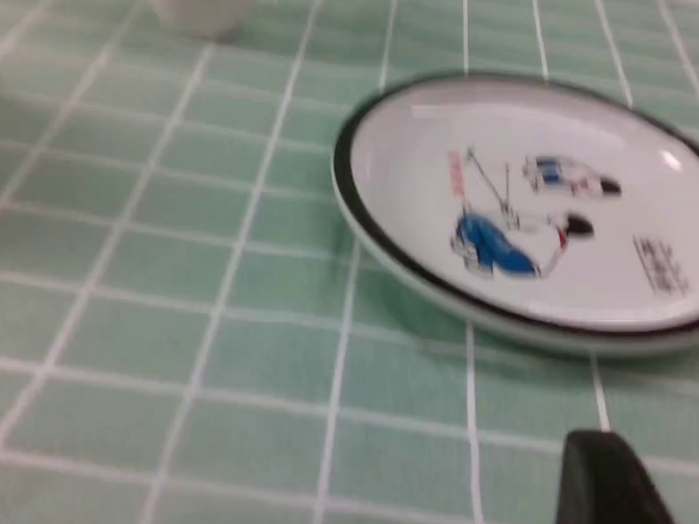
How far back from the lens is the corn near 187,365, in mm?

not found

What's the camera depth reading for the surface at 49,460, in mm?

244

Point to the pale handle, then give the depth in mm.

not in frame

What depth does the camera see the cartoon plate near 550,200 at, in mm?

371

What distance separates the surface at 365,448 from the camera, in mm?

261

